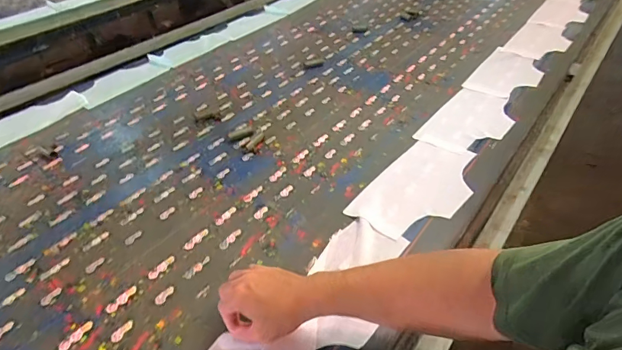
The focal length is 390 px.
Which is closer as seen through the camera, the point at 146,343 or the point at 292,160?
the point at 146,343

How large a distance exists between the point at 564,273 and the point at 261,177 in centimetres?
60.9

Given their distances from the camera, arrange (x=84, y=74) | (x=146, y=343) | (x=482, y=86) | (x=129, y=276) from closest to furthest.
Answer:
(x=146, y=343)
(x=129, y=276)
(x=482, y=86)
(x=84, y=74)

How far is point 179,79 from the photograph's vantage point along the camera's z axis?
4.074 feet

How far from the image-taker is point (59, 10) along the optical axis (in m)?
1.811

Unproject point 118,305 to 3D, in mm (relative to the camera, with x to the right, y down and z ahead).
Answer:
(-308, 209, 623)

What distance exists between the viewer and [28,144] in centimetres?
102.3

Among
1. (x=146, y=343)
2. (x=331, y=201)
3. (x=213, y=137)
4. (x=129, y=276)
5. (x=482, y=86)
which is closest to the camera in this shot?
(x=146, y=343)

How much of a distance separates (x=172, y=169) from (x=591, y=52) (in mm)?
1475

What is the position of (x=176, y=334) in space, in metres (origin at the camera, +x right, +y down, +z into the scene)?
(-0.201, 0.237, 0.580)

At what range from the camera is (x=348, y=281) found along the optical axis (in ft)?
1.637

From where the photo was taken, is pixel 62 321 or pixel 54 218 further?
pixel 54 218

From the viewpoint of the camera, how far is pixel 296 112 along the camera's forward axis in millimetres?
1049

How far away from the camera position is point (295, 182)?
827 mm

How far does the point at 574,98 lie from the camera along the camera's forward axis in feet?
3.602

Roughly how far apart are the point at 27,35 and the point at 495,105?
187.7cm

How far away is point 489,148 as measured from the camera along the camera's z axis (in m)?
0.909

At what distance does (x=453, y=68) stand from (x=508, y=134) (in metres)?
0.395

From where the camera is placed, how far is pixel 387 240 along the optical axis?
0.698m

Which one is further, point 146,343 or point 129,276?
point 129,276

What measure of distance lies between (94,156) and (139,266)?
1.359ft

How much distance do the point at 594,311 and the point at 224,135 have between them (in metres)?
0.831

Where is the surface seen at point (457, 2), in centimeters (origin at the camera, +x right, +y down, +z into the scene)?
(66.9, -78.5, 177.7)
